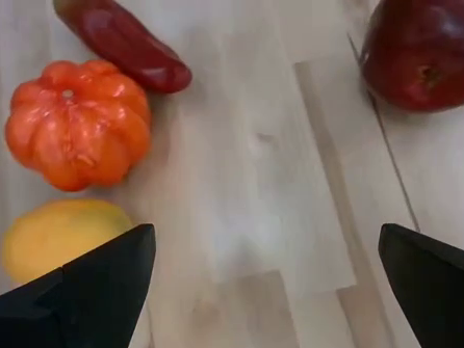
[request] The gripper should point straight at the long red chili pepper at <98, 20>. How far must it move in each in-plane direction (centimeters)? Tell me briefly.
[reply] Just 11 cm to the left and 8 cm up.
[request] Advance the TCP 12 cm along its approach direction: would it remain short of the long red chili pepper at <98, 20>? Write 1 for yes and 0 for no.
[reply] 1
